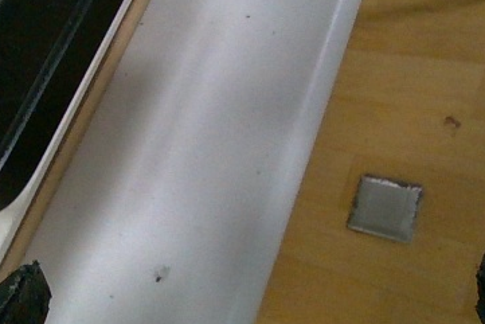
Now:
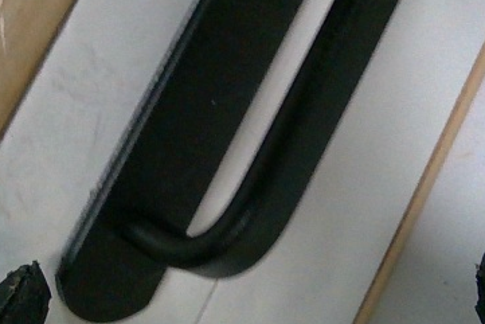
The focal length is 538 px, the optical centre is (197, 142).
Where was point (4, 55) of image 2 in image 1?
out of view
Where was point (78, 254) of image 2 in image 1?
moved
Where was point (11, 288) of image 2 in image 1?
on the gripper
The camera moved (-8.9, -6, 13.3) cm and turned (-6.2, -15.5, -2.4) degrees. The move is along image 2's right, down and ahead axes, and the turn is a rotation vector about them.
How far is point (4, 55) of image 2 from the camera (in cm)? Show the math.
In image 1: out of view, so can't triangulate
Depth by eye ≈ 9.1 cm
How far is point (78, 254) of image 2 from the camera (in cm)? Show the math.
In image 1: it moved, so can't triangulate
Depth by eye ≈ 10.9 cm
